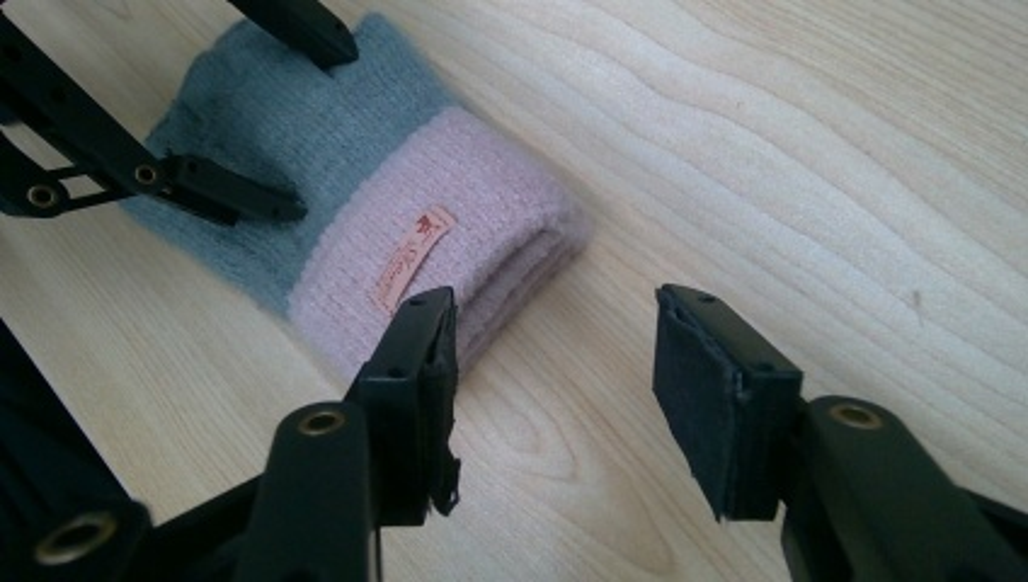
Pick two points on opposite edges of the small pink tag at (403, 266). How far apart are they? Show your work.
Real size ≈ 3.2 cm
Edge pixels: (378, 303), (443, 210)
Size in pixels = sqrt((443 - 378)^2 + (303 - 210)^2) = 113 px
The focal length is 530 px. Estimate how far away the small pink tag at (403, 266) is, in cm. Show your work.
Depth = focal length * real size / size in pixels = 530 * 3.2 / 113 = 15.0 cm
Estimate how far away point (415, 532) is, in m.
0.16
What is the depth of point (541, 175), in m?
0.16
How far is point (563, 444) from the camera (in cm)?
15.8
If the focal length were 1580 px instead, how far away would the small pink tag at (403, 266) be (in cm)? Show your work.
Depth = focal length * real size / size in pixels = 1580 * 3.2 / 113 = 44.7 cm
